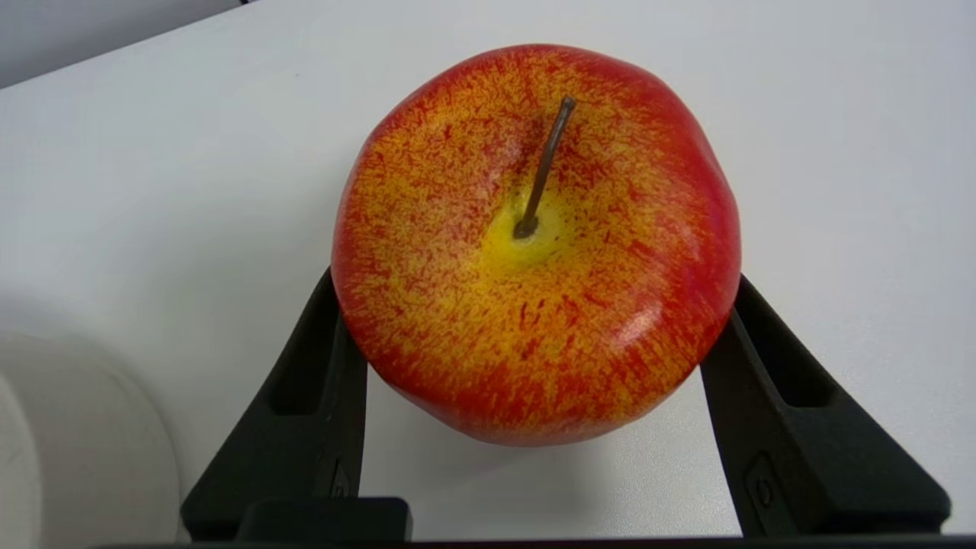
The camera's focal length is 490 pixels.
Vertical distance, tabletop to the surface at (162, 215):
0 mm
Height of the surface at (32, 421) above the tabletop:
53 mm
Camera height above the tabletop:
157 mm
